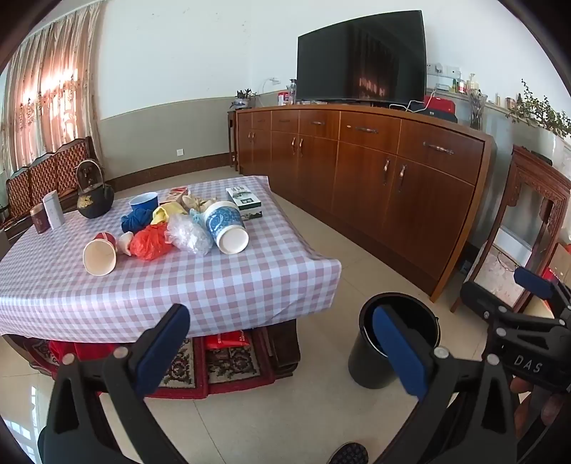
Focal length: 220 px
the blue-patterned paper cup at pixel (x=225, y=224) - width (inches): 2.3
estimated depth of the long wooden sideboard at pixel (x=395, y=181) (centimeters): 86.8
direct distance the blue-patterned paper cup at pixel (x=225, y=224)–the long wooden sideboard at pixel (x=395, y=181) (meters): 0.850
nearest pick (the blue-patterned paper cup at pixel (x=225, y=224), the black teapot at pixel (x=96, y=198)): blue-patterned paper cup
